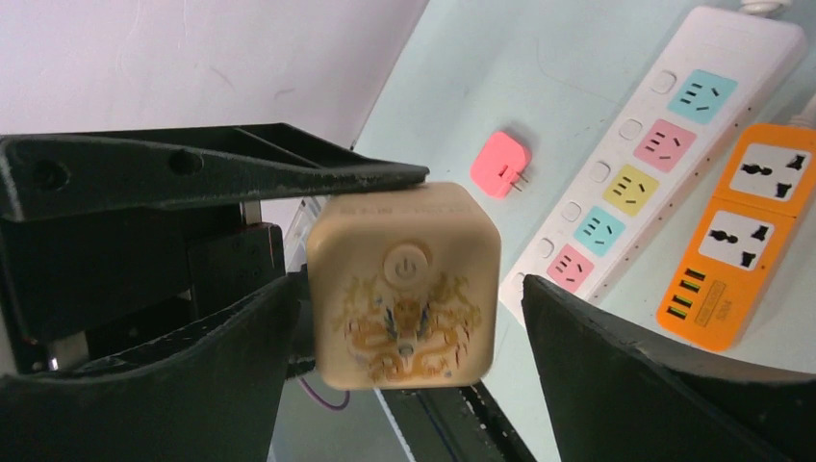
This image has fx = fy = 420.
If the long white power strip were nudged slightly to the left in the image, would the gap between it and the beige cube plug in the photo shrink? Yes
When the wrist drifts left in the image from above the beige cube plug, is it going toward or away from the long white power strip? Away from
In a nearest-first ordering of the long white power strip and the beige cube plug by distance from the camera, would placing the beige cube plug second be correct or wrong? Wrong
